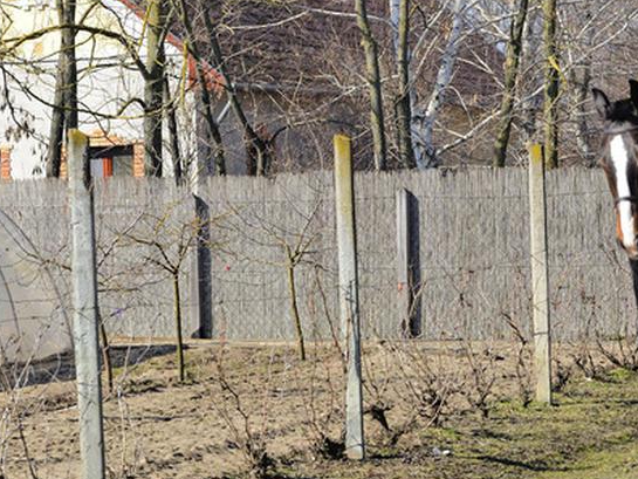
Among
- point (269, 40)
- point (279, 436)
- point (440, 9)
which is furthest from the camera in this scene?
point (269, 40)

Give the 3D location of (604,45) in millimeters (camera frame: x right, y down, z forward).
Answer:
(4267, -2907, 26383)

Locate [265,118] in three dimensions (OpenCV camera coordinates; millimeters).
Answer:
(-1115, -2512, 37237)

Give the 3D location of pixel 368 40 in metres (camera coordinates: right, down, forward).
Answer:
(0.74, -2.97, 26.63)

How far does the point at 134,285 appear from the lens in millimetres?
24415

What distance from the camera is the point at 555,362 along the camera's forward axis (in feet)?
59.0

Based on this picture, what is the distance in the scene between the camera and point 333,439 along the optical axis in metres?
12.7

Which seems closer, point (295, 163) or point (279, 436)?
point (279, 436)

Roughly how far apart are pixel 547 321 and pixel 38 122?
84.8 ft

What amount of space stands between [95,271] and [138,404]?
7493mm

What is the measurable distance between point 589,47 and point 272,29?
947cm

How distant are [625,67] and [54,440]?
52.9 ft

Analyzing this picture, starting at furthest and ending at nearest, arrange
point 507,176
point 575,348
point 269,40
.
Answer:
1. point 269,40
2. point 507,176
3. point 575,348

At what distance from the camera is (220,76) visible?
88.7ft

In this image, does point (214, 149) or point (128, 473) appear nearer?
point (128, 473)

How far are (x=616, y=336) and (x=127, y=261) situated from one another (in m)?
6.87

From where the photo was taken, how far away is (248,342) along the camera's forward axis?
24989 millimetres

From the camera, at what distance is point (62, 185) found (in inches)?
1044

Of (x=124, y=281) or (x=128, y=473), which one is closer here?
(x=128, y=473)

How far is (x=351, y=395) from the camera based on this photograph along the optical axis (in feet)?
41.7

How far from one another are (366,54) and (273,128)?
38.9ft

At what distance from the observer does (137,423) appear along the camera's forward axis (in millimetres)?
15346

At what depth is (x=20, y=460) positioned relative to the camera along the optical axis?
43.5ft
